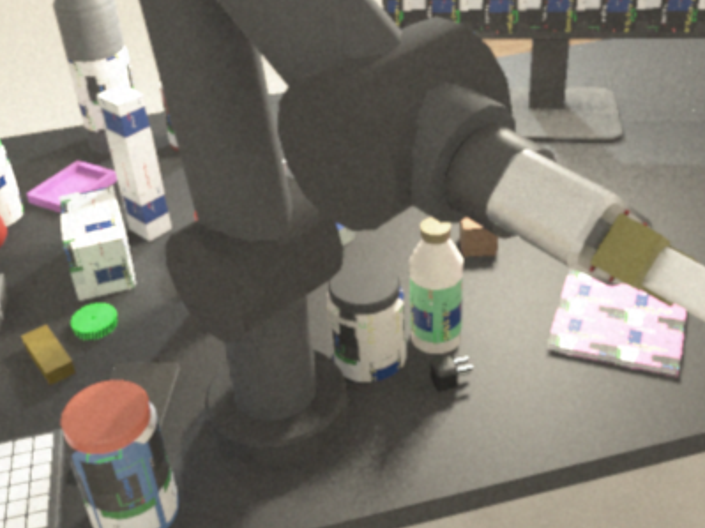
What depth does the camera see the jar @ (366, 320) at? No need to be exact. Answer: 87 cm
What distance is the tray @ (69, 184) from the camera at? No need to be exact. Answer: 129 cm
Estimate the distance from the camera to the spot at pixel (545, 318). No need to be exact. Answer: 99 cm
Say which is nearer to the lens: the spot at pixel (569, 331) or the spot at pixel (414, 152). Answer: the spot at pixel (414, 152)
